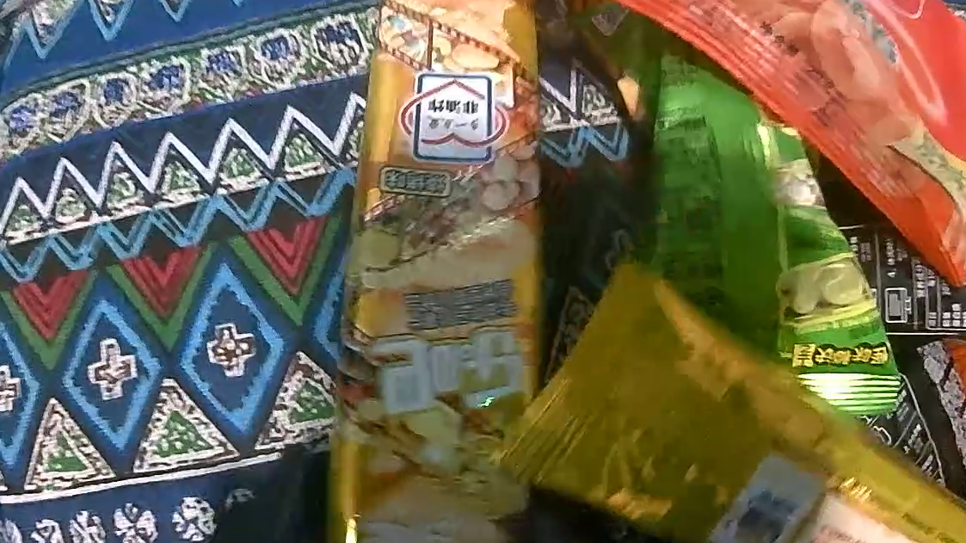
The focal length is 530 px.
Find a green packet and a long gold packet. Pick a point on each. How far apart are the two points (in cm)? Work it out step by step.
Green packet: at (749, 243), depth ≈ 9.2 cm
Long gold packet: at (439, 321), depth ≈ 10.0 cm
Gap in the image plane ≈ 6.6 cm
Depth gap = 10.0 - 9.2 = 0.8 cm
Total distance = √(gap in the image plane² + depth gap²) = √(6.6² + 0.8²) = 6.6 cm
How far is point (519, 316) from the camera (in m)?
0.100
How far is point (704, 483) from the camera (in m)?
0.074
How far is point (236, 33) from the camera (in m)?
0.144
